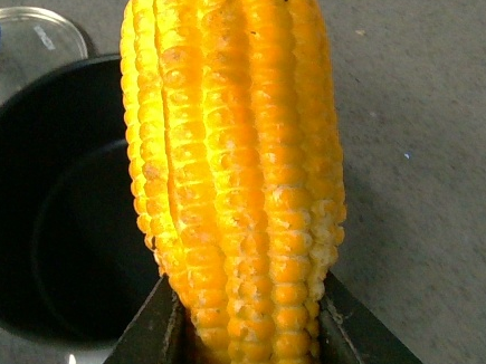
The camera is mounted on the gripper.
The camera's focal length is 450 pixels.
To get the corn straight ahead of the gripper, up or down in its camera view? Answer: Up
Need the left-right offset of the corn wrt the fingertips. (in cm) Answer: Left by 0.3cm
